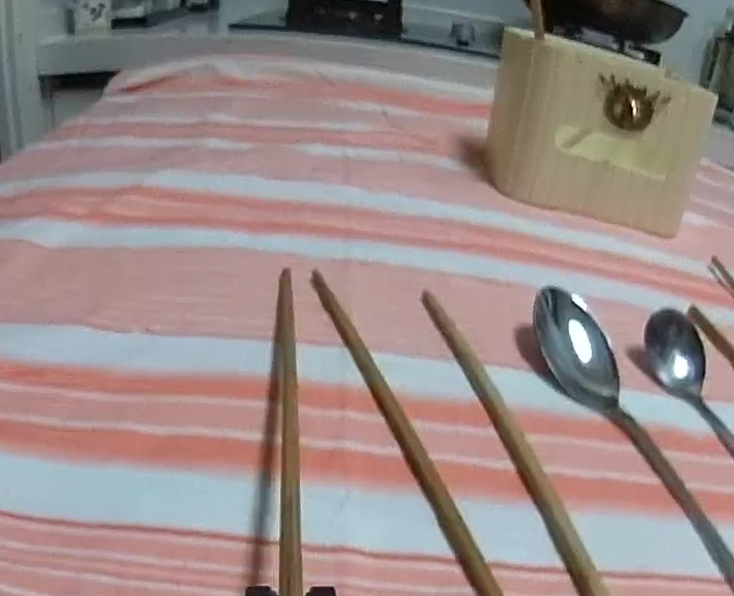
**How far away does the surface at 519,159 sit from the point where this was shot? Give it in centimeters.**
47.2

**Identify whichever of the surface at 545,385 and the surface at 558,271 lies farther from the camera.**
surface at 558,271

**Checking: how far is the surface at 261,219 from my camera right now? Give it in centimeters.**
37.7

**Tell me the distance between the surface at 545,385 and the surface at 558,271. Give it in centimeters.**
12.2

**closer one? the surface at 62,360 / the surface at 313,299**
surface at 62,360

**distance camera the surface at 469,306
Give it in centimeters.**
31.8

